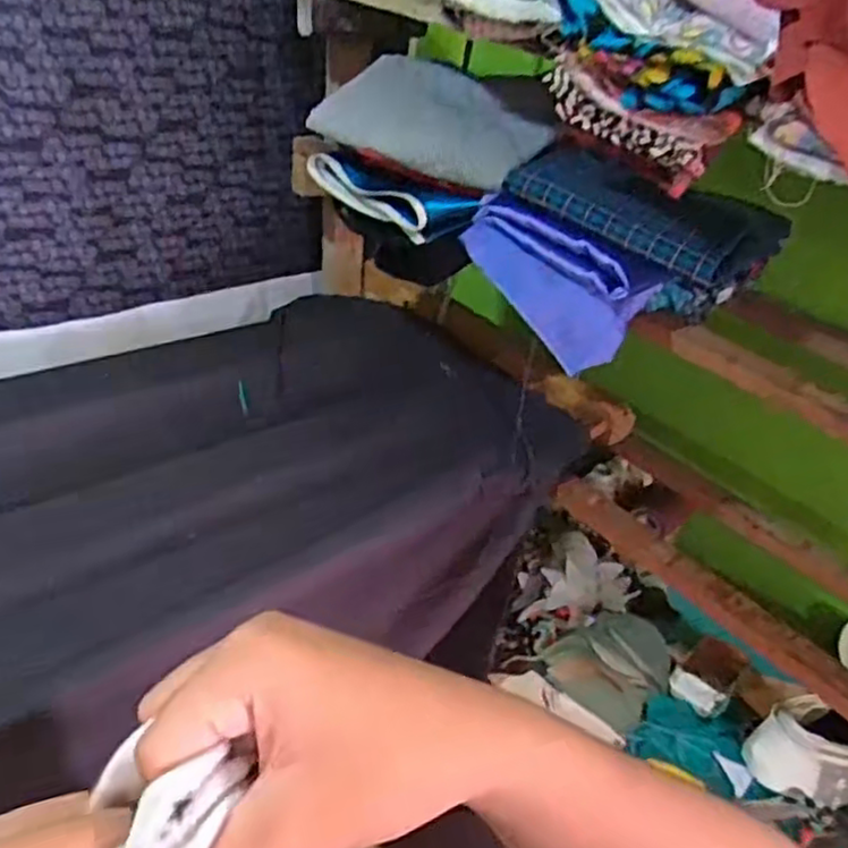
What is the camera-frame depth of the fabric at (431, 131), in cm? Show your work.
Edges: (322, 100), (549, 144)
True size across the line of sight ≈ 26.5 cm
Size in pixels = √((549 − 322)² + (144 − 100)²) = 231 px
Focal length ≈ 770 px
Depth = focal length × true size / size in pixels = 770 × 26.5 / 231 = 88.3 cm
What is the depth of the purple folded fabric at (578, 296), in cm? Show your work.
Edges: (471, 220), (627, 331)
True size across the line of sight ≈ 18.5 cm
Size in pixels = √((627 − 471)² + (331 − 220)²) = 191 px
Depth = focal length × true size / size in pixels = 770 × 18.5 / 191 = 74.6 cm
